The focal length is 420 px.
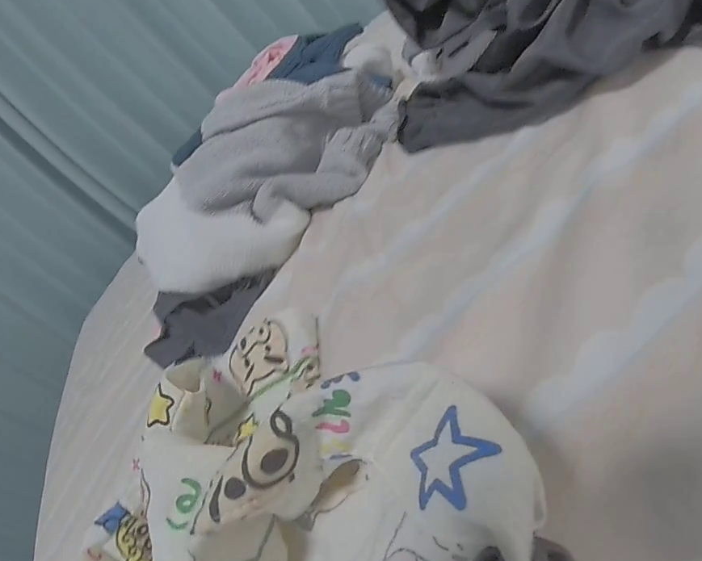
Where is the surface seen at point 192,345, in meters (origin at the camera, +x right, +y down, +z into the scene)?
(-0.139, 0.053, 0.372)

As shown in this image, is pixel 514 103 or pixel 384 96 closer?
pixel 514 103

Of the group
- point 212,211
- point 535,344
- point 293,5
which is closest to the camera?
point 535,344

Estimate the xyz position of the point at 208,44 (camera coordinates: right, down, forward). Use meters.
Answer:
(-0.461, -0.688, 1.221)

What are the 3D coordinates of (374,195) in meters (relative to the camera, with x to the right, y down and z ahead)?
(0.016, -0.064, 0.323)

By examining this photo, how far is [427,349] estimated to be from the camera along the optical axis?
7.41 inches

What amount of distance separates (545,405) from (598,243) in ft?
0.247

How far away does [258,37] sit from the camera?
4.123ft

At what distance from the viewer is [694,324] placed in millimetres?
105

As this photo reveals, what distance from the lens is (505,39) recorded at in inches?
10.00

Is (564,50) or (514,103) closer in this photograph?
(564,50)

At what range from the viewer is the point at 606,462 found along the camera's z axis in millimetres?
103

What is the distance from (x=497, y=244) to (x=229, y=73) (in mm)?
1319

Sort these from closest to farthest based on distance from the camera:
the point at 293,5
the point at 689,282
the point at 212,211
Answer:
1. the point at 689,282
2. the point at 212,211
3. the point at 293,5

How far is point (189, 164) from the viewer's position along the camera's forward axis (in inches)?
14.80

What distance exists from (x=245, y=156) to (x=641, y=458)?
0.348m

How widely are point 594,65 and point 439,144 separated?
0.132 m

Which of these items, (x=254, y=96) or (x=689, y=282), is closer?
(x=689, y=282)

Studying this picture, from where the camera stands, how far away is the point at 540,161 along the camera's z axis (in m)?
0.215

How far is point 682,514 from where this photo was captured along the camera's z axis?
0.078m

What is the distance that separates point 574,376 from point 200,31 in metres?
1.424

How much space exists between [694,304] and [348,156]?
0.296 metres

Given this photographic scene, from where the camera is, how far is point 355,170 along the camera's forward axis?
353mm
